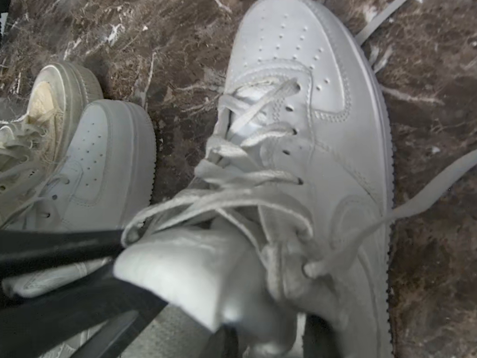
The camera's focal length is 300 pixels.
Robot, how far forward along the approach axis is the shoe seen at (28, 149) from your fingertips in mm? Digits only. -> 211
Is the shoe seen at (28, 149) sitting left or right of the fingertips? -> left
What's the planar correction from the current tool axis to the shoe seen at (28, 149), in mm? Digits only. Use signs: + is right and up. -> [-247, -43]
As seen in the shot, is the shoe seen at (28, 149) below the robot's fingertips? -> no
